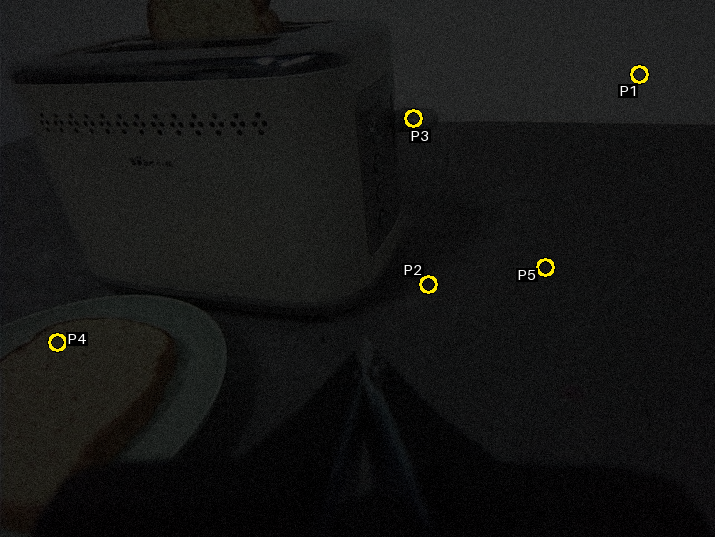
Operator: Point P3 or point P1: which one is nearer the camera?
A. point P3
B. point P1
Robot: A
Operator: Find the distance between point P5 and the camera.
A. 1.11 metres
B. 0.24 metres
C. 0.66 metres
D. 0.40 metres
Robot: D
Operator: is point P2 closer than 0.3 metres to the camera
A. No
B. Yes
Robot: A
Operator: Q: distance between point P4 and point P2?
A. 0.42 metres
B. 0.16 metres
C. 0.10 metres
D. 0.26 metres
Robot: D
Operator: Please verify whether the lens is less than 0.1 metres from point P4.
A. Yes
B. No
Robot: B
